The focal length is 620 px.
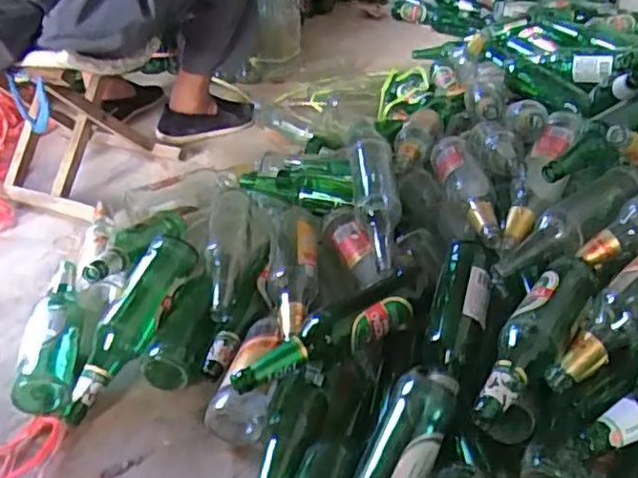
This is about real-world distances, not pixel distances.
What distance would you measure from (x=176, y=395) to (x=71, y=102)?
0.584m

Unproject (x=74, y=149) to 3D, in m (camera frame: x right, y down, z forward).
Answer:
(-0.435, -0.162, 1.183)

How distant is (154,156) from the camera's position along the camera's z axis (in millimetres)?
1358

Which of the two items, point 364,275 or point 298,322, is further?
point 364,275

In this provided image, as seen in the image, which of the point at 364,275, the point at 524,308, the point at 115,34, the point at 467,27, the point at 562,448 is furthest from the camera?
the point at 467,27

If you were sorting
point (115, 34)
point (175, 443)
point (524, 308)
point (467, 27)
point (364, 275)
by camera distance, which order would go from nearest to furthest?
point (524, 308) → point (175, 443) → point (364, 275) → point (115, 34) → point (467, 27)

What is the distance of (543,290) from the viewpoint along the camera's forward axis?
707 millimetres

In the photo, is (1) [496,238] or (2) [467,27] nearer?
(1) [496,238]

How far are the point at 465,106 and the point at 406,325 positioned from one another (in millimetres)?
621

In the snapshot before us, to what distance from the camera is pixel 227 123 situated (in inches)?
56.87

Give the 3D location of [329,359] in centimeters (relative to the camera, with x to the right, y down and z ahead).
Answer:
(1.5, 15.1, 79.2)

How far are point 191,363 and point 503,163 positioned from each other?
1.716 feet

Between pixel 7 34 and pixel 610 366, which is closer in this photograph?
pixel 610 366

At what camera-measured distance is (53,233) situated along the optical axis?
3.799 feet

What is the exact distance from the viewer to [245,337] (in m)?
0.856

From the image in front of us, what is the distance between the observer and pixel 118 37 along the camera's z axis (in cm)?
106.1

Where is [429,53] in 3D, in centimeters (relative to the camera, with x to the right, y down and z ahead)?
(33.0, -55.4, 182.9)

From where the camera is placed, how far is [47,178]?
131.3 centimetres

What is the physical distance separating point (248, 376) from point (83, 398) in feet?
0.738

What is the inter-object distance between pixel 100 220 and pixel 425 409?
70.0cm

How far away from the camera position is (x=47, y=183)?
1.316 m

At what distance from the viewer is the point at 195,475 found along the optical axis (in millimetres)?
758

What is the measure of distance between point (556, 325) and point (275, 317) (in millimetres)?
376
